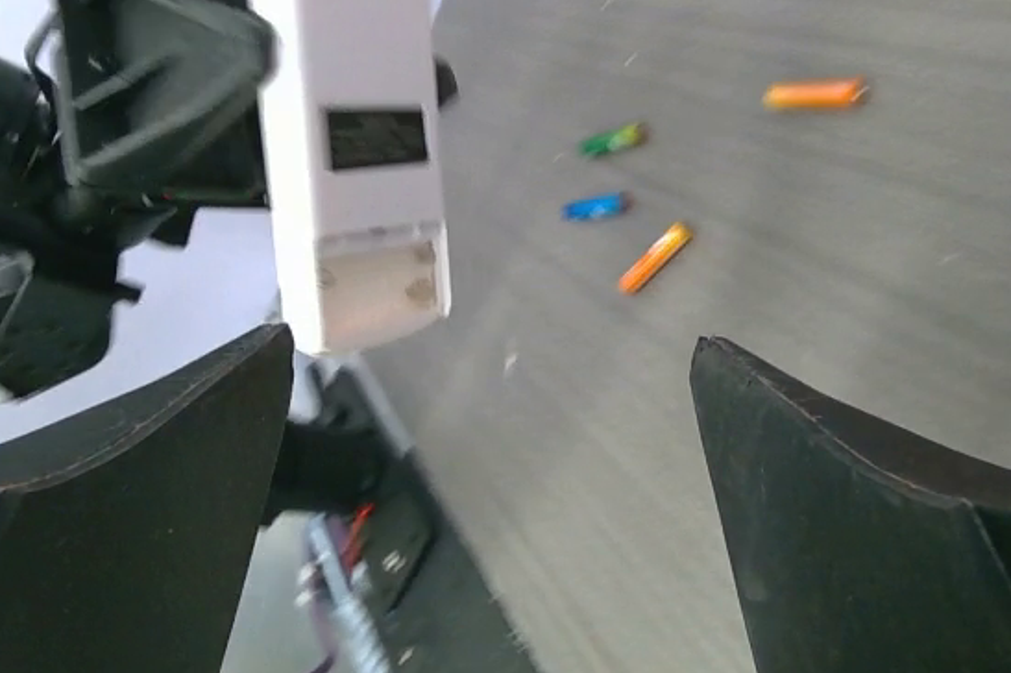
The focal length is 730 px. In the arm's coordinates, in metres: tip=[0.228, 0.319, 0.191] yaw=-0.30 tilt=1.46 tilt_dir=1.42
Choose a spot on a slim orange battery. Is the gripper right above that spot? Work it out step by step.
Slim orange battery: at (679, 235)
Going straight down, the gripper lands at: (905, 468)
Error right in the picture ≈ -0.069 m
Error up in the picture ≈ 0.119 m
Picture right, in the arm's axes = (cos(yaw), sin(yaw)) = (cos(-0.30), sin(-0.30)) = (0.955, -0.296)
Picture up, in the arm's axes = (-sin(yaw), cos(yaw)) = (0.296, 0.955)
Move = error right × picture right + error up × picture up = -0.069 × (0.955, -0.296) + 0.119 × (0.296, 0.955) = (-0.031, 0.134) m
New position = tip + move = (0.228, 0.319) + (-0.031, 0.134) = (0.197, 0.453) m
Distance to move = √((-0.031)² + 0.134²) = 0.138 m
Lined up (within 0.02 m)? 0.138 ≥ 0.02, so no
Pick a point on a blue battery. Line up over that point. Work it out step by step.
Blue battery: at (605, 204)
Going straight down, the gripper lands at: (905, 468)
Error right in the picture ≈ -0.111 m
Error up in the picture ≈ 0.156 m
Picture right, in the arm's axes = (cos(yaw), sin(yaw)) = (cos(-0.30), sin(-0.30)) = (0.955, -0.296)
Picture up, in the arm's axes = (-sin(yaw), cos(yaw)) = (0.296, 0.955)
Move = error right × picture right + error up × picture up = -0.111 × (0.955, -0.296) + 0.156 × (0.296, 0.955) = (-0.060, 0.182) m
New position = tip + move = (0.228, 0.319) + (-0.060, 0.182) = (0.168, 0.501) m
Distance to move = √((-0.060)² + 0.182²) = 0.192 m
Lined up to begin with (within 0.02 m)? 0.192 ≥ 0.02, so no
